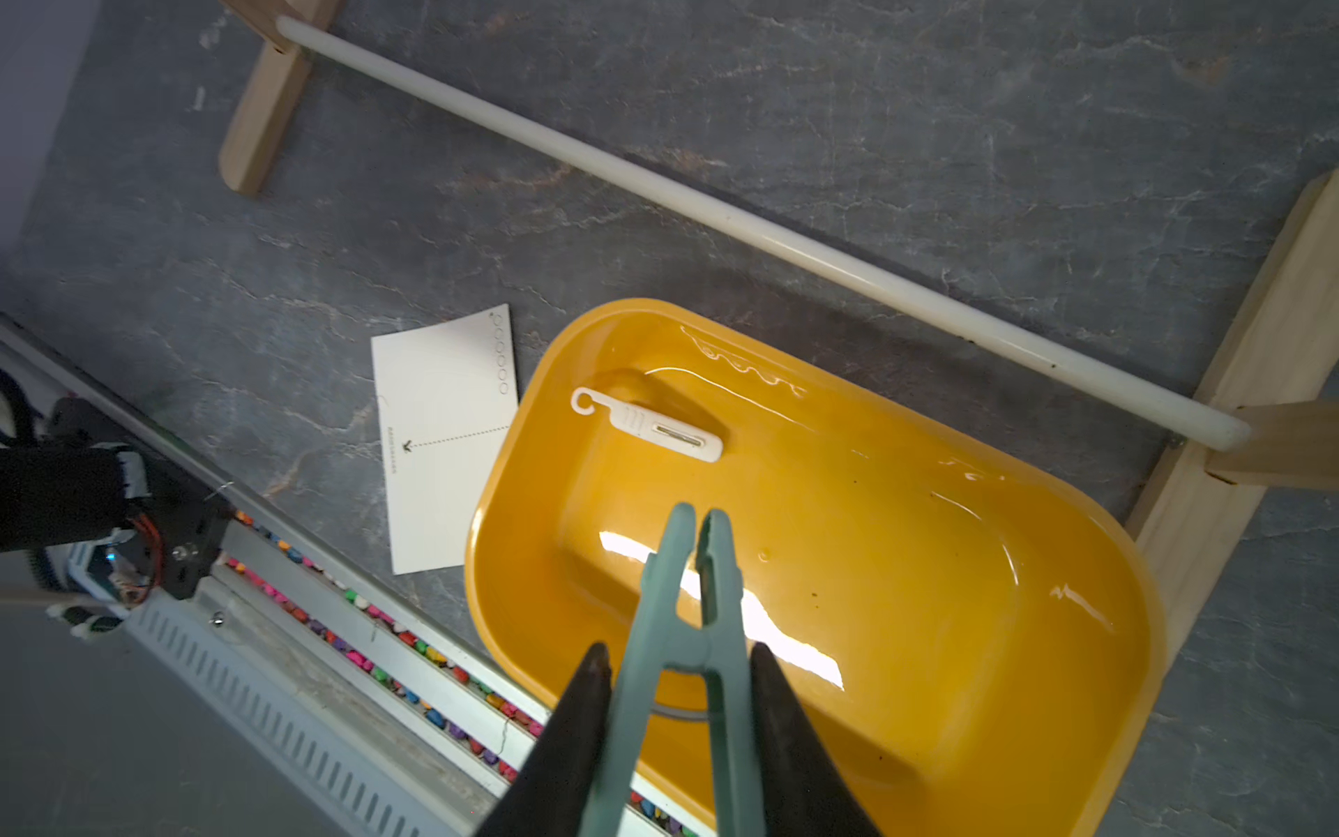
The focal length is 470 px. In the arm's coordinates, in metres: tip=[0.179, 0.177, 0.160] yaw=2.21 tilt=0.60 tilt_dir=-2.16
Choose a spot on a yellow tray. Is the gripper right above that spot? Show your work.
Yellow tray: pixel (470, 566)
Going straight down, the gripper lands at: (675, 674)
Offset right in the image ≈ -0.113 m
Offset up in the image ≈ -0.004 m
Image right, in the arm's axes = (cos(yaw), sin(yaw)) = (cos(2.21), sin(2.21)) = (-0.597, 0.803)
Image up, in the arm's axes = (-sin(yaw), cos(yaw)) = (-0.803, -0.597)
Move = offset right × image right + offset up × image up = -0.113 × (-0.597, 0.803) + (-0.004) × (-0.803, -0.597) = (0.071, -0.088) m
Goal = tip + move = (0.179, 0.177) + (0.071, -0.088) = (0.250, 0.089) m
Distance to move = √(0.071² + (-0.088)²) = 0.113 m
Lined up (within 0.02 m)? 0.113 ≥ 0.02, so no
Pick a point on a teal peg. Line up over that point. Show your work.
Teal peg: pixel (662, 584)
Going straight down, the gripper lands at: (675, 674)
Offset right in the image ≈ -0.002 m
Offset up in the image ≈ 0.018 m
Image right, in the arm's axes = (cos(yaw), sin(yaw)) = (cos(2.21), sin(2.21)) = (-0.597, 0.803)
Image up, in the arm's axes = (-sin(yaw), cos(yaw)) = (-0.803, -0.597)
Move = offset right × image right + offset up × image up = -0.002 × (-0.597, 0.803) + 0.018 × (-0.803, -0.597) = (-0.013, -0.012) m
Goal = tip + move = (0.179, 0.177) + (-0.013, -0.012) = (0.166, 0.165) m
Distance to move = √((-0.013)² + (-0.012)²) = 0.018 m
Lined up before the move (within 0.02 m)? 0.018 < 0.02, so yes
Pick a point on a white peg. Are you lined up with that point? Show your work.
White peg: pixel (653, 428)
Going straight down, the gripper lands at: (675, 674)
Offset right in the image ≈ -0.042 m
Offset up in the image ≈ 0.054 m
Image right, in the arm's axes = (cos(yaw), sin(yaw)) = (cos(2.21), sin(2.21)) = (-0.597, 0.803)
Image up, in the arm's axes = (-sin(yaw), cos(yaw)) = (-0.803, -0.597)
Move = offset right × image right + offset up × image up = -0.042 × (-0.597, 0.803) + 0.054 × (-0.803, -0.597) = (-0.018, -0.066) m
Goal = tip + move = (0.179, 0.177) + (-0.018, -0.066) = (0.161, 0.111) m
Distance to move = √((-0.018)² + (-0.066)²) = 0.068 m
Lined up (within 0.02 m)? 0.068 ≥ 0.02, so no
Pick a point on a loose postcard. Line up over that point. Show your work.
Loose postcard: pixel (441, 441)
Going straight down, the gripper lands at: (675, 674)
Offset right in the image ≈ -0.184 m
Offset up in the image ≈ 0.049 m
Image right, in the arm's axes = (cos(yaw), sin(yaw)) = (cos(2.21), sin(2.21)) = (-0.597, 0.803)
Image up, in the arm's axes = (-sin(yaw), cos(yaw)) = (-0.803, -0.597)
Move = offset right × image right + offset up × image up = -0.184 × (-0.597, 0.803) + 0.049 × (-0.803, -0.597) = (0.071, -0.177) m
Goal = tip + move = (0.179, 0.177) + (0.071, -0.177) = (0.250, 0.000) m
Distance to move = √(0.071² + (-0.177)²) = 0.191 m
Lined up before the move (within 0.02 m)? 0.191 ≥ 0.02, so no
